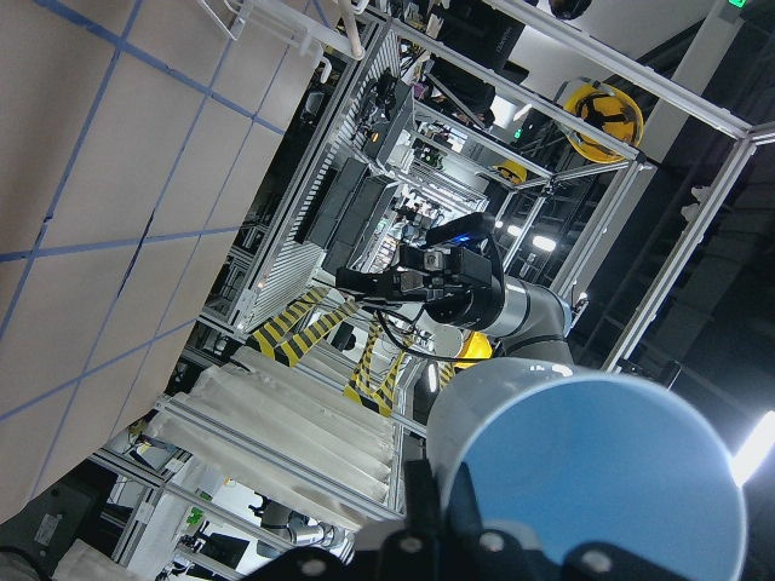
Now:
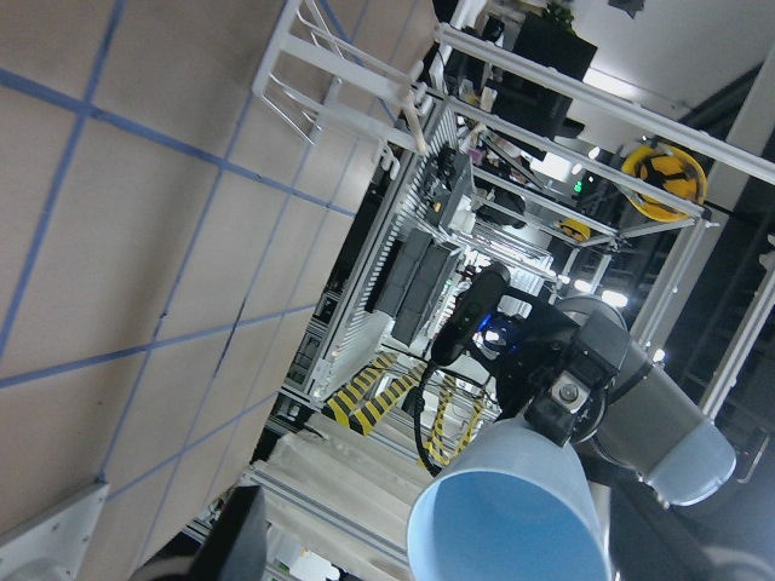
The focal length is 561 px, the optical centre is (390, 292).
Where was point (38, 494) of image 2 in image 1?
out of view
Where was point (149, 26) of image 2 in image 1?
out of view
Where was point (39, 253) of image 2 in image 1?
out of view
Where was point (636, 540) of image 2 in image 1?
on the gripper
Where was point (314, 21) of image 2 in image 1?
out of view
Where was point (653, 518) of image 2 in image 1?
on the gripper
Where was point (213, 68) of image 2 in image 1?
out of view
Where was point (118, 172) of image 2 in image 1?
out of view
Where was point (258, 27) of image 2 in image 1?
out of view
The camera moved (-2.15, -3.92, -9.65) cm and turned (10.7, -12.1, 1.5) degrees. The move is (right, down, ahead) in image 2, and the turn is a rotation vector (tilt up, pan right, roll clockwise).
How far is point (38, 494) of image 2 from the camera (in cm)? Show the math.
Match in image 1: out of view, so can't triangulate
Depth by eye ≈ 52.4 cm
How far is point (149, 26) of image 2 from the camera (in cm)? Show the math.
Match in image 1: out of view, so can't triangulate
Depth by eye ≈ 39.9 cm
